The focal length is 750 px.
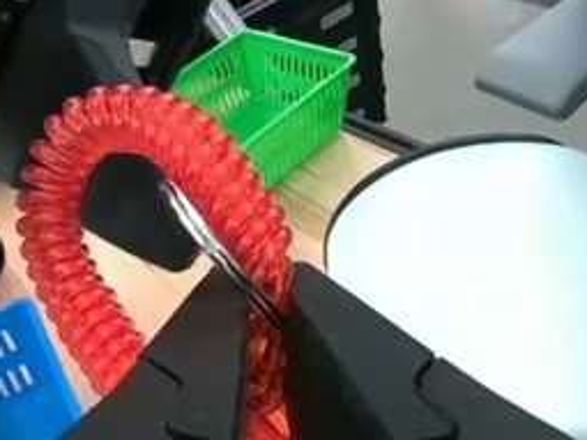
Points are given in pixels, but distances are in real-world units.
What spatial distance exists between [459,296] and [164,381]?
15.1 cm

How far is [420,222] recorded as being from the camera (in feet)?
0.74

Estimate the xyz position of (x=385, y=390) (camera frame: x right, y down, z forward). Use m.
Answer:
(0.008, 0.016, 0.071)

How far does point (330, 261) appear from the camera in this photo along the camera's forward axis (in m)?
0.27

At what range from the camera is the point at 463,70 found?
2.15 m

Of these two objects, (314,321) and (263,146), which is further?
(263,146)

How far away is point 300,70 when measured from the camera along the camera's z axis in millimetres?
558

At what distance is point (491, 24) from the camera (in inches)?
91.45

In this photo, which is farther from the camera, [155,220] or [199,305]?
[155,220]

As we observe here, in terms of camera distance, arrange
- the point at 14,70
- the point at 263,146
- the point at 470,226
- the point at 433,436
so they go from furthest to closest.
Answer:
the point at 263,146 → the point at 470,226 → the point at 14,70 → the point at 433,436

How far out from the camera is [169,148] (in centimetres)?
10.0

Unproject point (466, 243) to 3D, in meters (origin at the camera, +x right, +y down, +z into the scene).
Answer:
(0.047, 0.006, 0.217)

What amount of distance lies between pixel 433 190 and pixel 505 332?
0.05m

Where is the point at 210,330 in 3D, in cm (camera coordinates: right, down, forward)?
(-0.9, 1.2, 8.2)

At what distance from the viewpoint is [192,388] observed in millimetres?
69

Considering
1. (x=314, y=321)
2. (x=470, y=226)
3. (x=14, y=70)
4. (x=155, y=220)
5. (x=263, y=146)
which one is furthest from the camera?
(x=263, y=146)

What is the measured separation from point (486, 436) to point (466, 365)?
13.8 centimetres

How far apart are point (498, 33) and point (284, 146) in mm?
1931

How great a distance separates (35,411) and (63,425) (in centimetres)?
1.9

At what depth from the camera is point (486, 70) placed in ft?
2.07

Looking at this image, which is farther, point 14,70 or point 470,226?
point 470,226

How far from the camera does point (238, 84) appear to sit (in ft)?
1.95

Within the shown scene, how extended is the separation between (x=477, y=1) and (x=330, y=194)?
2.14 meters
